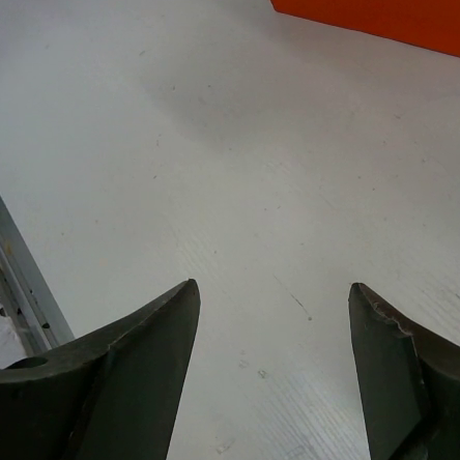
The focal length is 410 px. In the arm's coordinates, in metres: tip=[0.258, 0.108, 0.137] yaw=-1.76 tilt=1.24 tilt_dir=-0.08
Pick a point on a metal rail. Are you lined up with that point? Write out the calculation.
Metal rail: pixel (0, 241)
Spot straight below the gripper: (337, 335)
Offset right in the picture ≈ -0.328 m
Offset up in the picture ≈ 0.098 m
Picture right, in the arm's axes = (cos(yaw), sin(yaw)) = (cos(-1.76), sin(-1.76)) = (-0.188, -0.982)
Picture up, in the arm's axes = (-sin(yaw), cos(yaw)) = (0.982, -0.188)
Move = offset right * picture right + offset up * picture up = -0.328 * (-0.188, -0.982) + 0.098 * (0.982, -0.188) = (0.158, 0.304) m
Target = tip + move = (0.258, 0.108) + (0.158, 0.304) = (0.416, 0.412) m
Length of the move = sqrt(0.158^2 + 0.304^2) = 0.343 m
Lined up (within 0.02 m)? 0.343 >= 0.02, so no
